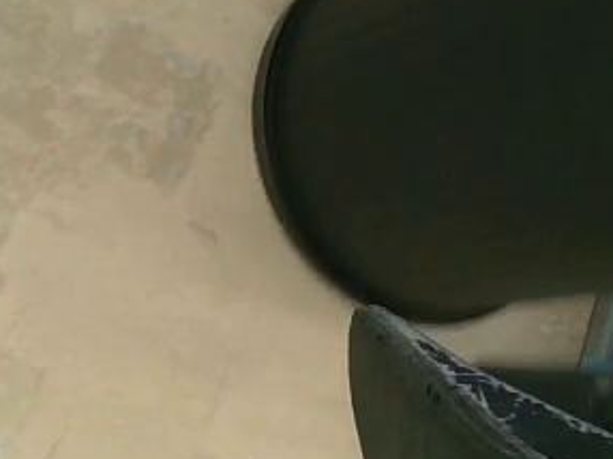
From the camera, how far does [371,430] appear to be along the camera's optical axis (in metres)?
0.137

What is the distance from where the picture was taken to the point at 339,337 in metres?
0.499

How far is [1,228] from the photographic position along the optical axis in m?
0.402

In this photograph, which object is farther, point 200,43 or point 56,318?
point 200,43

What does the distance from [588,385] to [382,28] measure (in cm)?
18.4

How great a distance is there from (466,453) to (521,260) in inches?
12.22

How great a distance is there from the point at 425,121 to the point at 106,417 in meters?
0.215

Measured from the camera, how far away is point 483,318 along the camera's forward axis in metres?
0.553

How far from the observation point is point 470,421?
0.318ft

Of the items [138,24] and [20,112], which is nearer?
[20,112]

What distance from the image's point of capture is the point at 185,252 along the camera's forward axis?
1.486 feet

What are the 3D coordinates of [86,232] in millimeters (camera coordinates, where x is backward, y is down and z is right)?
(-425, 2, -115)

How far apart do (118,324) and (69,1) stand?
0.175 meters

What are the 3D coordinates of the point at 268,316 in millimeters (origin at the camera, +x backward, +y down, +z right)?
(-476, 48, -22)

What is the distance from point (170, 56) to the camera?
45.9 centimetres

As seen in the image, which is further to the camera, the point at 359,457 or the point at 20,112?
the point at 359,457

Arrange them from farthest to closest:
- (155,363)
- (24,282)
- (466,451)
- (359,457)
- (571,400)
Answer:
(359,457), (155,363), (24,282), (571,400), (466,451)

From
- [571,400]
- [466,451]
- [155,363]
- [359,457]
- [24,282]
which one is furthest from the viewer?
[359,457]

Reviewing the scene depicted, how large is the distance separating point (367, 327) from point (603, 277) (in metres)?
0.270

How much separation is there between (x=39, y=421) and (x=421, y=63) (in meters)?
0.251

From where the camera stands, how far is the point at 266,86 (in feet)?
1.578

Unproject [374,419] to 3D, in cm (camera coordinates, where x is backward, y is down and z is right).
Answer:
(-13.5, 2.9, 1.0)

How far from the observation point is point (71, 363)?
415mm
